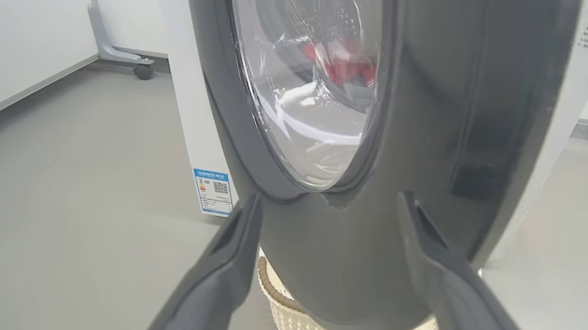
Query: distance from camera to the point at x=135, y=181 in mm?
Result: 796 mm.
Query: Tell me the distance from the viewpoint to the point at x=150, y=219. I need it in mm.
Result: 703 mm.
Query: please estimate depth for the point at x=104, y=287
I need it in mm.
Result: 576 mm.
Query: So which is further, the point at x=239, y=329 or the point at x=427, y=134?
Result: The point at x=239, y=329.
